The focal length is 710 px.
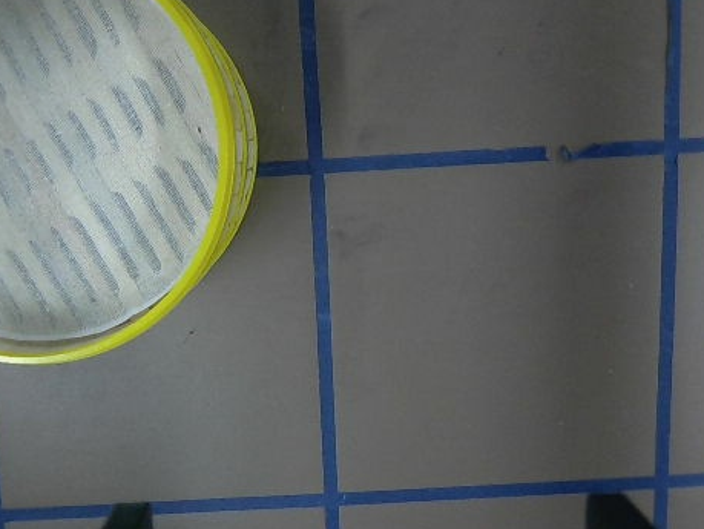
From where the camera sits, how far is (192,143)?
381mm

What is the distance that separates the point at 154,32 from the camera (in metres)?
0.366

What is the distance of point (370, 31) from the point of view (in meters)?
0.460

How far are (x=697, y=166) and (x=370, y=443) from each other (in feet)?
0.962

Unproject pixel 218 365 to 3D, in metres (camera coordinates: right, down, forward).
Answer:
(-0.094, 0.071, 0.495)

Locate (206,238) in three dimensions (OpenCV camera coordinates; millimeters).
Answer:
(-74, -13, 355)

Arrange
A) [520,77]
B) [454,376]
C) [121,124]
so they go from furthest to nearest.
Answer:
[454,376]
[520,77]
[121,124]

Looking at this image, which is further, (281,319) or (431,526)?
(431,526)

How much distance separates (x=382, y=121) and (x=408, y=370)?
0.569ft

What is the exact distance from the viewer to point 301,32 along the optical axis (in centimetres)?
45.8

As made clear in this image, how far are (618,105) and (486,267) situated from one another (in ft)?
0.451

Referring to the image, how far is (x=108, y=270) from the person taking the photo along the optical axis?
0.393 metres

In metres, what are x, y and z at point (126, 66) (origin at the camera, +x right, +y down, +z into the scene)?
(-0.121, -0.106, 0.372)

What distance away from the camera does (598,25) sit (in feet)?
1.529

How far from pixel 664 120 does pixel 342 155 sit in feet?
0.705

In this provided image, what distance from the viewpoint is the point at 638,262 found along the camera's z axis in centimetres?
49.6

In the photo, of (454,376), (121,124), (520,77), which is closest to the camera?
(121,124)

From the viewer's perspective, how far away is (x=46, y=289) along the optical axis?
1.291ft

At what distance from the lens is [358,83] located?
466 mm

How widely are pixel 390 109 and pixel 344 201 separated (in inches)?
2.68

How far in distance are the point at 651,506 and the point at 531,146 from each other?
0.278 m

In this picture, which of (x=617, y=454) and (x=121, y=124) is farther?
(x=617, y=454)

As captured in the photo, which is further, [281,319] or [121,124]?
[281,319]
